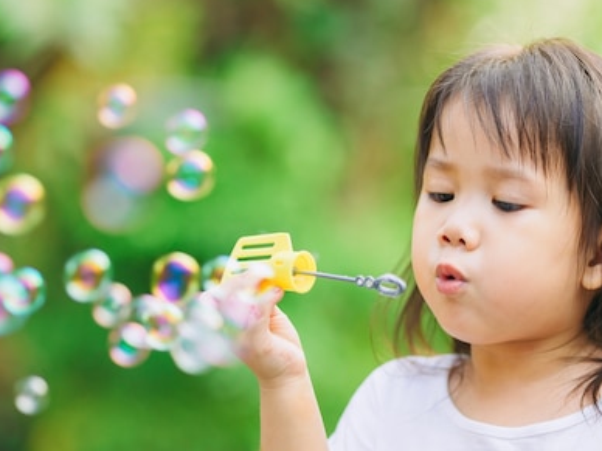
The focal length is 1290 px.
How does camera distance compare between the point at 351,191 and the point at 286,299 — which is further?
the point at 351,191

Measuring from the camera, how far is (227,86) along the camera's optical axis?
344 centimetres

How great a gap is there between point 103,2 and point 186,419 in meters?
1.13

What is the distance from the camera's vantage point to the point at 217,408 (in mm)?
3464

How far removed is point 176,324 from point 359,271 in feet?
5.11

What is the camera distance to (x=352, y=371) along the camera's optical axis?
3.41 metres

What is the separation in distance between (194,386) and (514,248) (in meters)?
2.14

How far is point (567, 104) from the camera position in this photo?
149 centimetres

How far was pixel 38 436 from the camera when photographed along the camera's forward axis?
11.9 ft

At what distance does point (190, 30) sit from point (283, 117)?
417 mm

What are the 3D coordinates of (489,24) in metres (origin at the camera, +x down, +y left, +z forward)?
(-0.62, -0.58, 3.95)

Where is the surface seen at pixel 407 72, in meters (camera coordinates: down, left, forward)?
(-0.47, -0.32, 3.91)

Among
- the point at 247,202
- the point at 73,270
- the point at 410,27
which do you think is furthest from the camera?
the point at 410,27

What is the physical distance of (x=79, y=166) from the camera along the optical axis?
11.2 feet

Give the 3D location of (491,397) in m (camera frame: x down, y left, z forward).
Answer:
(0.21, -0.23, 1.54)

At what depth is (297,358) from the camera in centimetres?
147

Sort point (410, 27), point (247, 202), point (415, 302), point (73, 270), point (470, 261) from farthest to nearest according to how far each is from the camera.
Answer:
1. point (410, 27)
2. point (247, 202)
3. point (73, 270)
4. point (415, 302)
5. point (470, 261)

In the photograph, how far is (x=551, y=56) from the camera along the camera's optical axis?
1.54 meters

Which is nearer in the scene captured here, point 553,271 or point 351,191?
point 553,271

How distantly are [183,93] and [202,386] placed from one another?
30.8 inches

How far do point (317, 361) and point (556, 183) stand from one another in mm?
1904

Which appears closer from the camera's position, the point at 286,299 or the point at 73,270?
the point at 73,270

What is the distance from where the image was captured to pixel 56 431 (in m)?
3.54
